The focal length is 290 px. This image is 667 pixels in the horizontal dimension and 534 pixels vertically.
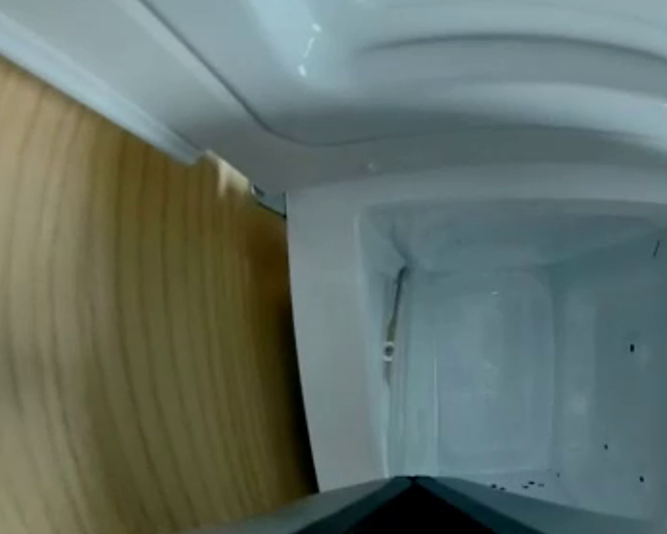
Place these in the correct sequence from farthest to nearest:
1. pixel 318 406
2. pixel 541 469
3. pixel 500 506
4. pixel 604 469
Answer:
1. pixel 541 469
2. pixel 604 469
3. pixel 318 406
4. pixel 500 506

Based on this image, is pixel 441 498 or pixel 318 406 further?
pixel 318 406

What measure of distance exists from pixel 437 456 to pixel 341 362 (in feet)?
1.080

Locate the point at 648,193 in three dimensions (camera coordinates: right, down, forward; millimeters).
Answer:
(108, -35, 68)

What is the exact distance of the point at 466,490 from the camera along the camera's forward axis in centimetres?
6.7

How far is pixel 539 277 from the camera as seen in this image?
0.948 ft

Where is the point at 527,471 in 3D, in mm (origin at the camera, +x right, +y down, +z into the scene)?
(254, 271, 266)

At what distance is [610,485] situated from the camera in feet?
0.441

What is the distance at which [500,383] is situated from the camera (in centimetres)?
30.0

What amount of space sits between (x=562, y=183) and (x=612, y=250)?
6.74 inches

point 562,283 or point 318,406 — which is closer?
point 318,406

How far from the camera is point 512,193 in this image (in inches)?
3.35

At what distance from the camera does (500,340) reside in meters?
0.305

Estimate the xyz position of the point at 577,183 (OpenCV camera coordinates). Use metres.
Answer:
(0.078, -0.033, 0.077)

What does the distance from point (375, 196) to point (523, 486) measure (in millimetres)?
411

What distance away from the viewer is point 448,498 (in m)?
0.065

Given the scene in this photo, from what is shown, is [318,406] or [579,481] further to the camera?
[579,481]

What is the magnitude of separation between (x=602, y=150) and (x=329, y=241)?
91 millimetres

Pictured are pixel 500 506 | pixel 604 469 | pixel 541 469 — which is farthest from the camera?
pixel 541 469

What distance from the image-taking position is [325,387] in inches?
3.95

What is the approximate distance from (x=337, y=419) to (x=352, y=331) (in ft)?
0.112

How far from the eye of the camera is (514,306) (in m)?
0.303
